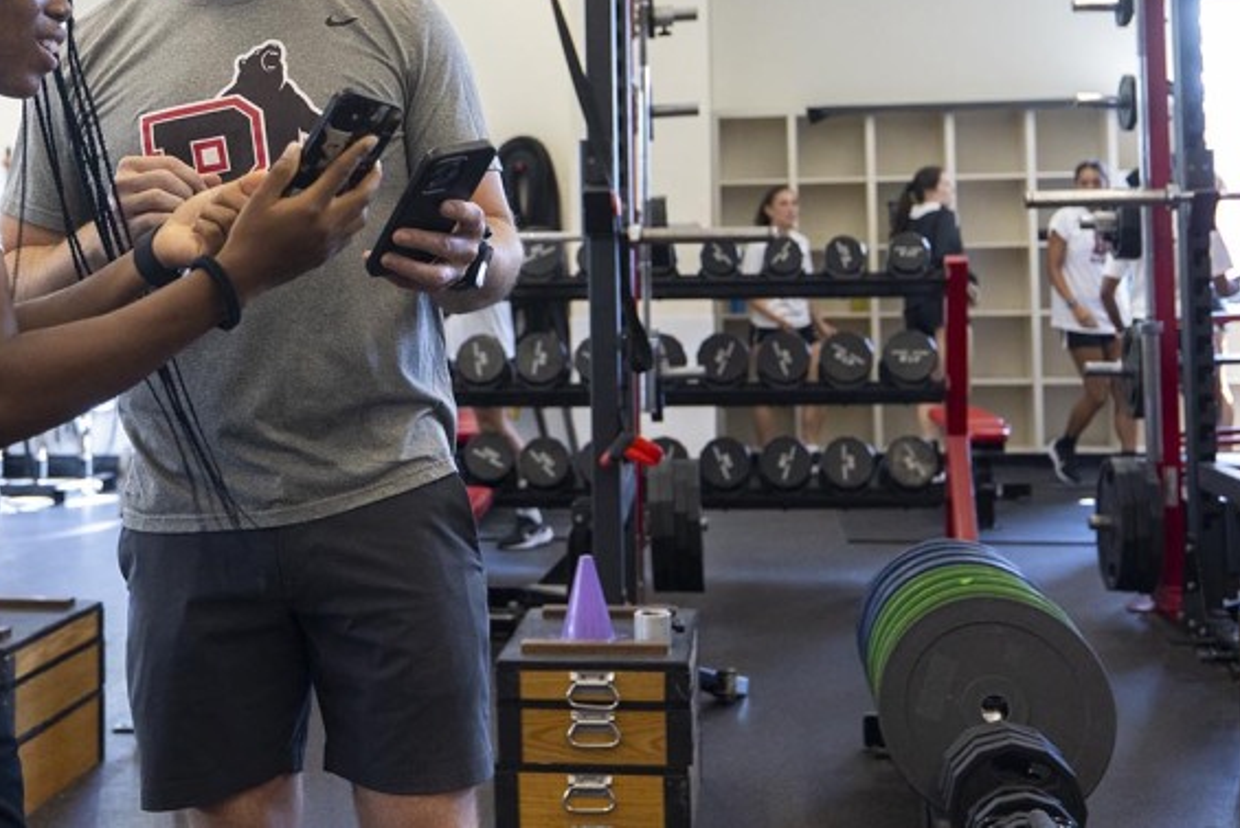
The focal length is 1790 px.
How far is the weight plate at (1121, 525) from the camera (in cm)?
518.0
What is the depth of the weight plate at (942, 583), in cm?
374.0
